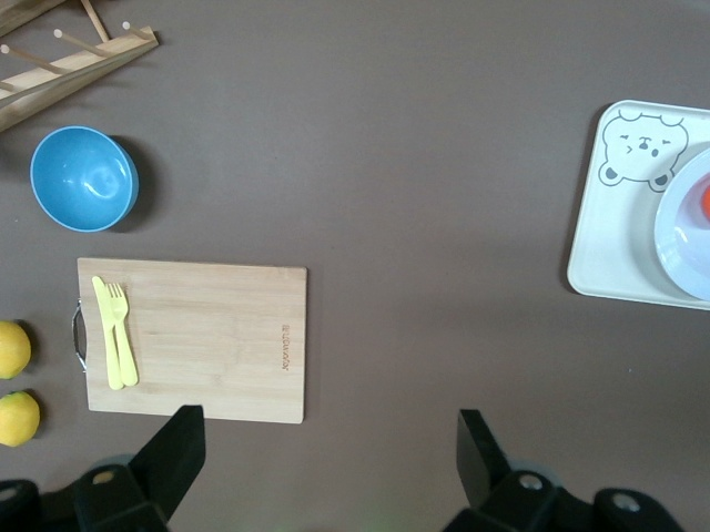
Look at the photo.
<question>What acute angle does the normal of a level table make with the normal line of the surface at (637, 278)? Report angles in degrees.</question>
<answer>around 1 deg</answer>
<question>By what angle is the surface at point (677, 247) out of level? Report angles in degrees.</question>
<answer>around 5 deg</answer>
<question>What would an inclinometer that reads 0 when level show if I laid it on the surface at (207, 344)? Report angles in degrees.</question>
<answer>around 0 deg</answer>
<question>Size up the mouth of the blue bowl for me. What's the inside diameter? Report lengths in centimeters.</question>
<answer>around 12.2 centimetres</answer>
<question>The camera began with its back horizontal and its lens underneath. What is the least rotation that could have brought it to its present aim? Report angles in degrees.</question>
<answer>around 9 deg</answer>
